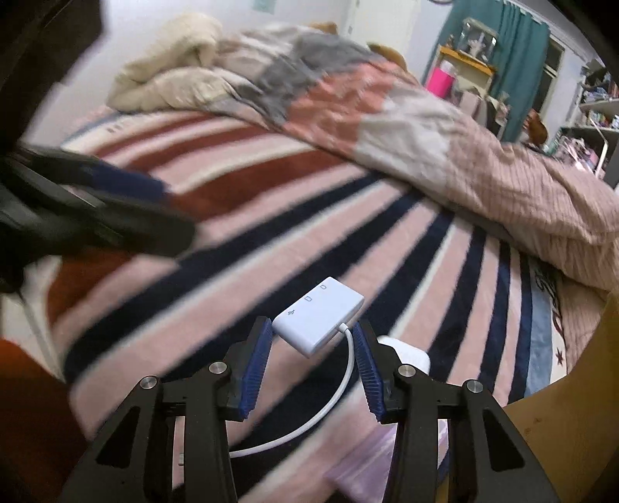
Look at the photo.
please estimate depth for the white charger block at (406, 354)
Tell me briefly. 158mm from the camera.
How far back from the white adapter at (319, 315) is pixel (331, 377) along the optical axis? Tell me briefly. 40mm farther.
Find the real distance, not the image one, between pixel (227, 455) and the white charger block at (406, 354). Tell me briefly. Roughly 147mm in a straight line.
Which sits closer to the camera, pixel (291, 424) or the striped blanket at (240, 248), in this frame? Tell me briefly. It's pixel (291, 424).
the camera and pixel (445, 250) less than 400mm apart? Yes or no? Yes.
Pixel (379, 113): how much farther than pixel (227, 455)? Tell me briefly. 308mm more distance.
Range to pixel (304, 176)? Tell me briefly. 320mm, roughly.
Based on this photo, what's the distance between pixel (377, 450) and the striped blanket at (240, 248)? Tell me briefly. My estimate is 203mm.
